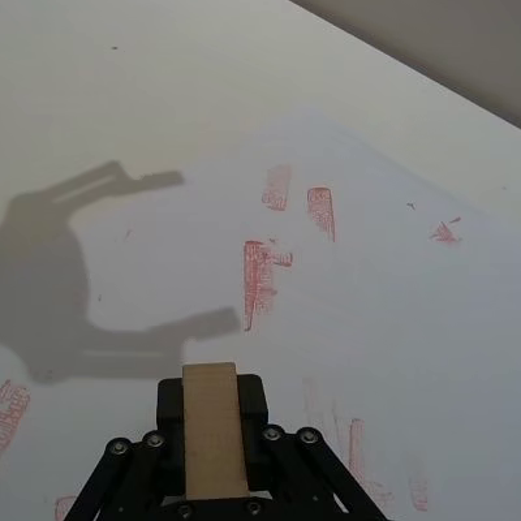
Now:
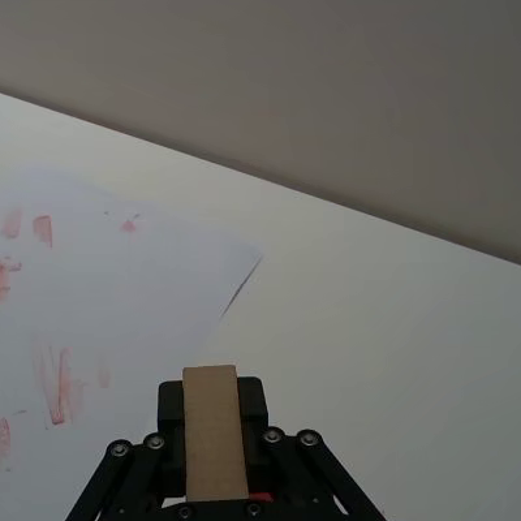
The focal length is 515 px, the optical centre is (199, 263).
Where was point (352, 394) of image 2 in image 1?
out of view
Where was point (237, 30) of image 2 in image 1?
out of view
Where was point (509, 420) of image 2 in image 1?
out of view
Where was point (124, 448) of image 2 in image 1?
on the gripper
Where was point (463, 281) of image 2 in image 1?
out of view
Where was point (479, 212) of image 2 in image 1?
out of view
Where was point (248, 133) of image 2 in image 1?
out of view
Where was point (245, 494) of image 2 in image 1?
on the gripper
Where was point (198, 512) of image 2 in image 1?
on the gripper
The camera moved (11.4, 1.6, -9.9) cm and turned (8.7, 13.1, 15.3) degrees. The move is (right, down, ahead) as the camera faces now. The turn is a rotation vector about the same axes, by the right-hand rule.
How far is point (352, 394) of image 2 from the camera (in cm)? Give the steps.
In image 1: out of view, so can't triangulate
Estimated depth ≈ 27.5 cm
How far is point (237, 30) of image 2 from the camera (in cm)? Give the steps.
In image 1: out of view, so can't triangulate
Estimated depth ≈ 35.2 cm
